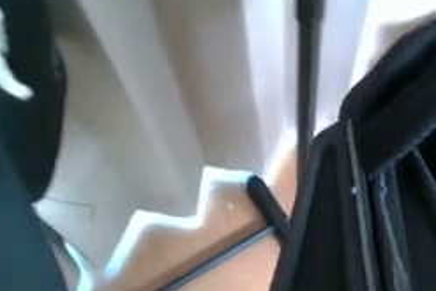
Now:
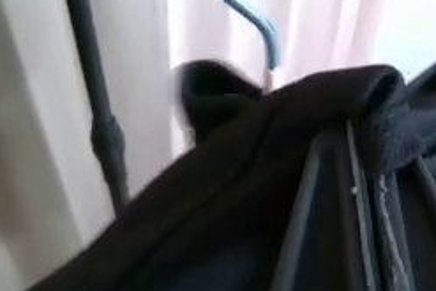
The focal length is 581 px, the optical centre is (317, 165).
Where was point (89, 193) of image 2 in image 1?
[267, 30]
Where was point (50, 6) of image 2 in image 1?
out of view
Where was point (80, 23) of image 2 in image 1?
out of view
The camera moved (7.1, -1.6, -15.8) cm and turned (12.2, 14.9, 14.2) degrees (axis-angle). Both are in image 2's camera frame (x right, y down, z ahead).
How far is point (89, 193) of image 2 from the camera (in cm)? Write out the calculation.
In image 1: (267, 30)
Lens distortion: small
With the camera's turn undone = (267, 30) rotated by (-12.2, -14.9, -14.2) degrees = (94, 187)
Shift in y = 187 - 193 = -6 px, too small to triangulate
Estimated depth: about 102.7 cm
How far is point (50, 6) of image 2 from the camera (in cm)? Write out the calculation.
In image 1: out of view, so can't triangulate
Estimated depth: about 75.4 cm
